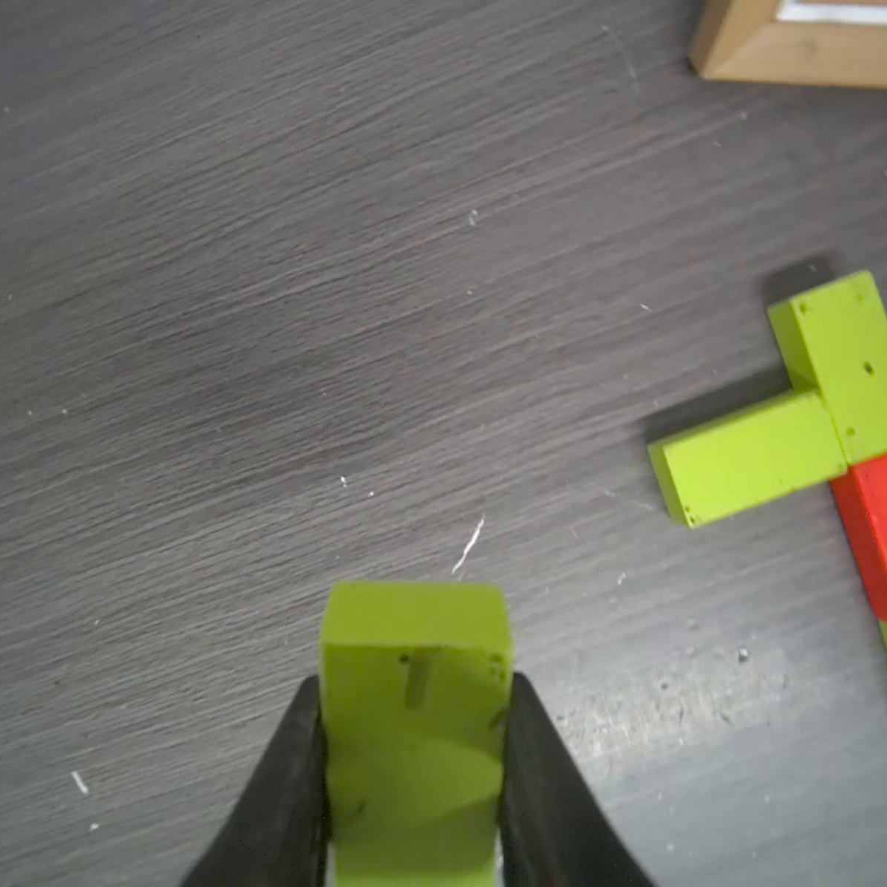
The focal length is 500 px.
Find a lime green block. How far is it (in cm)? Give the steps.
Pixel: (414, 670)
Opposite edges: (326, 734), (503, 734)
Size in pixels = 503 - 326 = 177 px
Real size: about 2.6 cm
Depth = focal length * real size / size in pixels = 500 * 2.6 / 177 = 7.3 cm
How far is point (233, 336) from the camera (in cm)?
20.2
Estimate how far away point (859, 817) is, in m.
0.189
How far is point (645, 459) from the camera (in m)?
0.193
